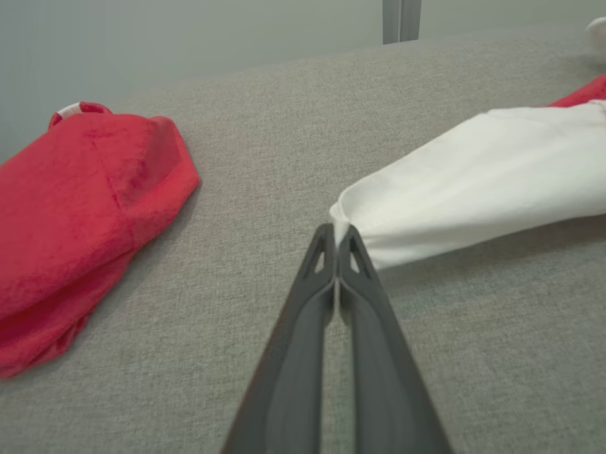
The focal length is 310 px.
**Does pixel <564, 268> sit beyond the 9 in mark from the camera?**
nope

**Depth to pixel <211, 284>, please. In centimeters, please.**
~16.4 cm

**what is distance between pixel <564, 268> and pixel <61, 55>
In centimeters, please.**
~84.9 cm

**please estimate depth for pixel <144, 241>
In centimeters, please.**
~17.1 cm

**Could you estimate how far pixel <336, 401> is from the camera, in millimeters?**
~122 mm

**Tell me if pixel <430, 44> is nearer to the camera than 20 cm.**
nope

